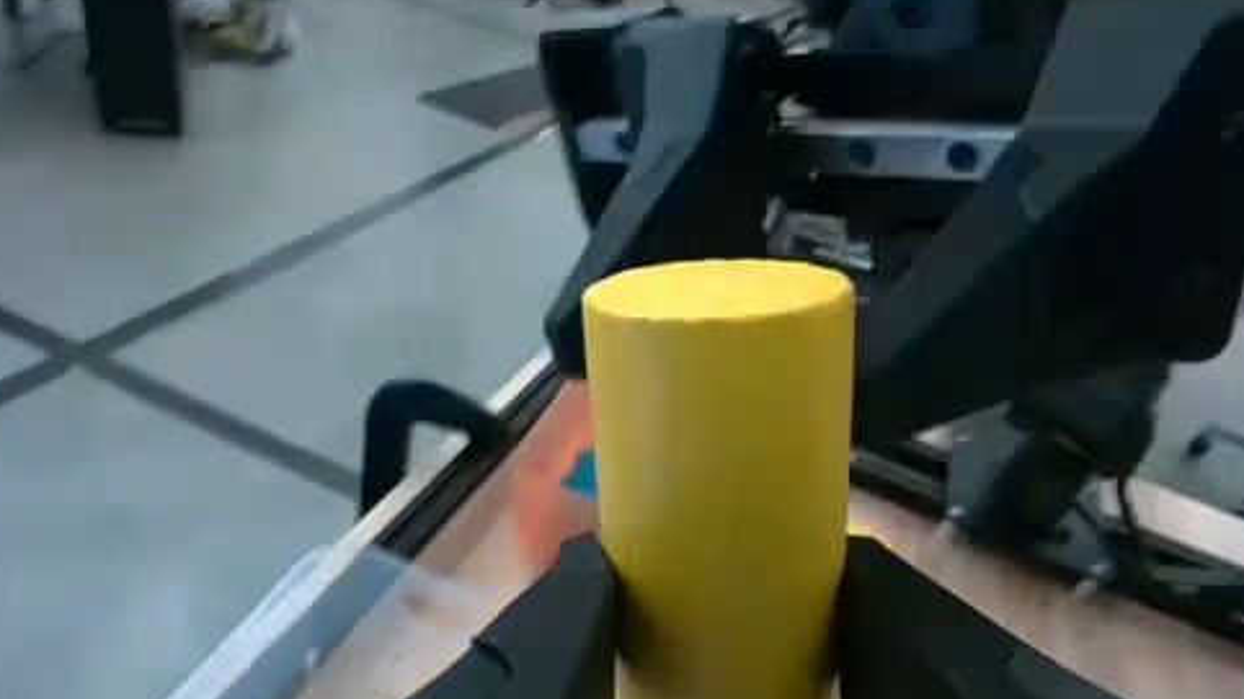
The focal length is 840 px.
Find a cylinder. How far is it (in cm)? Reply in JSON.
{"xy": [721, 336], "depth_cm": 8.3}
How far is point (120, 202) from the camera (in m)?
2.531
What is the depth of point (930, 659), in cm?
7.4
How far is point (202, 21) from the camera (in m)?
3.677
